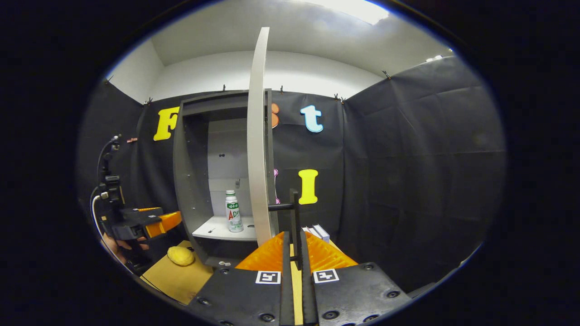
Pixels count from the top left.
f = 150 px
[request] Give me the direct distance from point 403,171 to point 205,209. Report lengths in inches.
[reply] 42.9 inches
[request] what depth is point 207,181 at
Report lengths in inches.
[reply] 27.2 inches
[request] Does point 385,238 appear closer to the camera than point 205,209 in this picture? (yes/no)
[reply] no
